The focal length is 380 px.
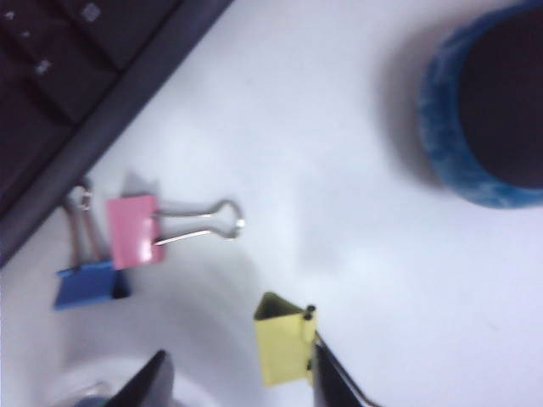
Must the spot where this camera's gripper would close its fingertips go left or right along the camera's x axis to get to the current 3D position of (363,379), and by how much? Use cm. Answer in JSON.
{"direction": "right", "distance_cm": 3.9}

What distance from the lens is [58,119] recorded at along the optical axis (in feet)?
0.411

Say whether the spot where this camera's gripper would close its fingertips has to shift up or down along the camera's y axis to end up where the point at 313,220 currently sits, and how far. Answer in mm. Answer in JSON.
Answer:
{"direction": "up", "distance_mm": 32}

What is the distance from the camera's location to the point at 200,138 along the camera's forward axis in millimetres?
139

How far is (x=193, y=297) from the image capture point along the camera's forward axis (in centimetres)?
14.4

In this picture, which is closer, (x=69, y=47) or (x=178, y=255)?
(x=69, y=47)

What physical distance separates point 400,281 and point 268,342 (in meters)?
0.053

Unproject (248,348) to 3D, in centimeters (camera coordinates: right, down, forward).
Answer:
(-1.1, 5.3, 14.2)

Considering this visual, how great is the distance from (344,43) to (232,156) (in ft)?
0.175

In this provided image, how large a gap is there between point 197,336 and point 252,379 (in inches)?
1.02

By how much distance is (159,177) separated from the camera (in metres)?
0.143

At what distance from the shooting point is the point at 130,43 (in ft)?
0.393

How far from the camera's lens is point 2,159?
0.421ft

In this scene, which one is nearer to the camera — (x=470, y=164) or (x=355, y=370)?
(x=470, y=164)

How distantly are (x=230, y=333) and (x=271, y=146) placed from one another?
70 mm

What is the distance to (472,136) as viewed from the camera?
0.319 feet

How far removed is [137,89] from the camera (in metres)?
0.127

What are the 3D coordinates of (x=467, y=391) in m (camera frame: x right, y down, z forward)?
(0.063, 0.062, 0.129)

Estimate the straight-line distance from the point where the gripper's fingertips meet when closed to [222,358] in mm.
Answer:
54

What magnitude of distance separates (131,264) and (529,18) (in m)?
0.139

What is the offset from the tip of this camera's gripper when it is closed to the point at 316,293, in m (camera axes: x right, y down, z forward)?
(0.022, -0.007, 0.040)

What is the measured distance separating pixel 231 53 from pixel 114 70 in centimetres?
3.8

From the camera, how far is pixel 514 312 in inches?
4.88

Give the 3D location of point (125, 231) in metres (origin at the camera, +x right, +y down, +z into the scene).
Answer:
(-0.055, 0.010, 0.138)
